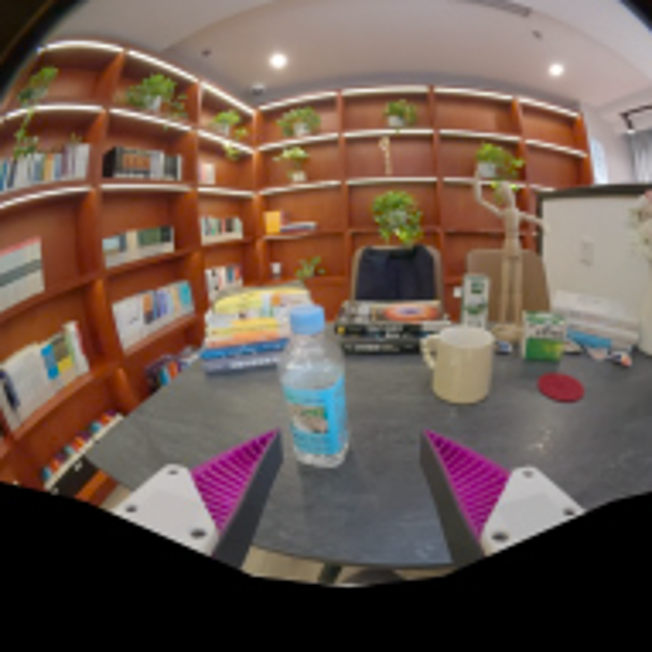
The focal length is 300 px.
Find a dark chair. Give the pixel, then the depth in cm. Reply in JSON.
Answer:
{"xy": [394, 278], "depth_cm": 115.8}

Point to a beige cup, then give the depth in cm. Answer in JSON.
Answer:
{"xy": [462, 363], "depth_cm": 35.3}

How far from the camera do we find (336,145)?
2.330 meters

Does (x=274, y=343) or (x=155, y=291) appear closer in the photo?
(x=274, y=343)

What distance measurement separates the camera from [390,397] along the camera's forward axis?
1.343ft

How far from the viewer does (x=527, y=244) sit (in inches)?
82.01

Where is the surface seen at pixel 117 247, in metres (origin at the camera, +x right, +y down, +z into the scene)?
(-1.164, -0.415, 1.299)

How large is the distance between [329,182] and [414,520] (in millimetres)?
2569

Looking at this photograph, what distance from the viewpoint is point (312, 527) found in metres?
0.216

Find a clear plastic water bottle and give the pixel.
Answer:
(315, 397)

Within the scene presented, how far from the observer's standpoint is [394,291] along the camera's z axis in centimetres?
115.8

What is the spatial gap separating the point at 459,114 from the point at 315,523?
291.0 centimetres

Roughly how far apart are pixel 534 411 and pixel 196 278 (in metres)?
2.033

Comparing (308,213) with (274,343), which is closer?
(274,343)

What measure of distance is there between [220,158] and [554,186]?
3.059m

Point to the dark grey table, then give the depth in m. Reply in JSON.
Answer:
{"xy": [394, 500], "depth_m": 0.238}

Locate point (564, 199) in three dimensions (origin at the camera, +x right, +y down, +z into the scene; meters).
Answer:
(1.011, -0.538, 0.871)

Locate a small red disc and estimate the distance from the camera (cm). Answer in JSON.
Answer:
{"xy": [561, 384], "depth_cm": 35.3}

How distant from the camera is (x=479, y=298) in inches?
21.13

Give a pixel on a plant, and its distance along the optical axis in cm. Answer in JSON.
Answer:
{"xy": [397, 216], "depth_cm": 223.0}

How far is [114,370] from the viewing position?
1.179 meters

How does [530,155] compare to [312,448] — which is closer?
[312,448]

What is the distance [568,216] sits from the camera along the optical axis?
2.853ft
